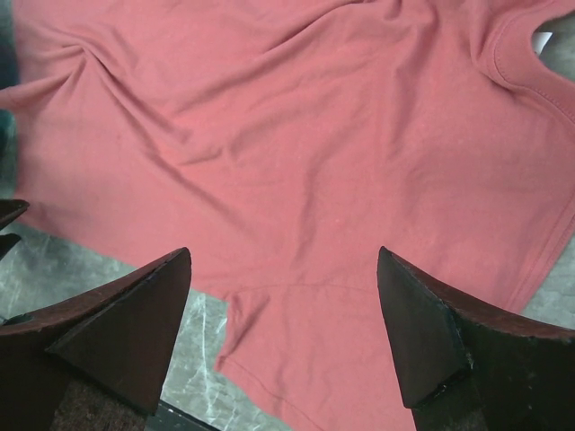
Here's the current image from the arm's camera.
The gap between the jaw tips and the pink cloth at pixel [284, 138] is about 18 centimeters.
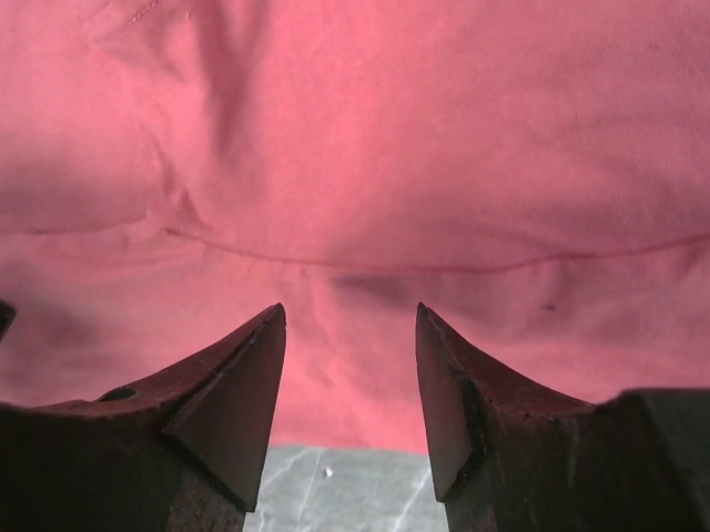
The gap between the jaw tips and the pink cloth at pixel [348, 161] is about 6 centimeters.
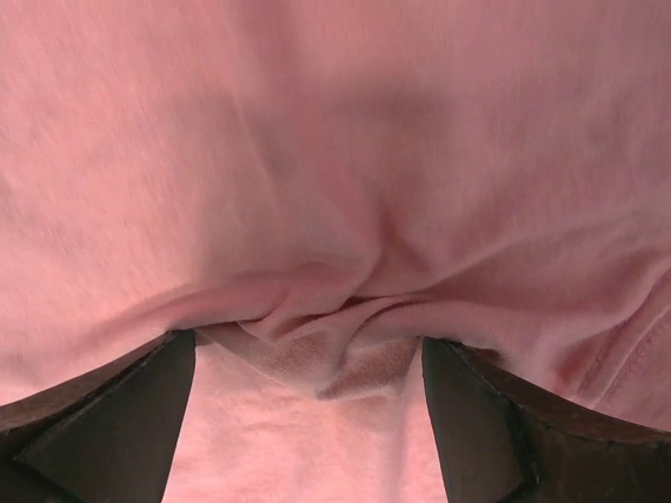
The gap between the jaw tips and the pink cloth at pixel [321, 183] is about 5 centimeters.
